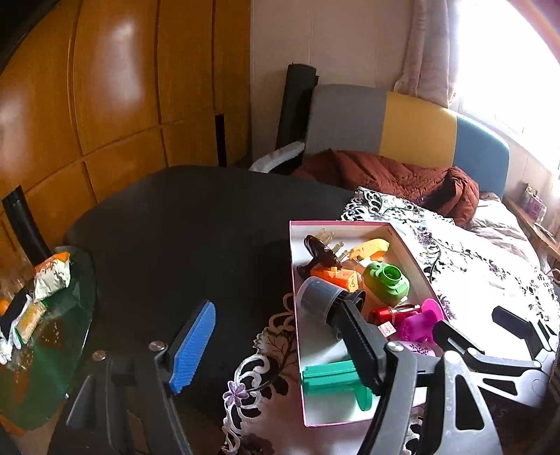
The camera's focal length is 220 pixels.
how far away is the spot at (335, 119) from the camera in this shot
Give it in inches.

Roughly 36.4 inches.

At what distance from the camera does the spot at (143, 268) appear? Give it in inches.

Roughly 12.5 inches.

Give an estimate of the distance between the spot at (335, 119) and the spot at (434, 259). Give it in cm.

It's about 88.9 centimetres.

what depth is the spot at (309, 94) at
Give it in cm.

Close to 99.0 centimetres.

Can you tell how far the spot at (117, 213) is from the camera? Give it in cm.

It's roughly 47.4 centimetres from the lens.

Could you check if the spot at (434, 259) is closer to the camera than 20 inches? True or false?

true

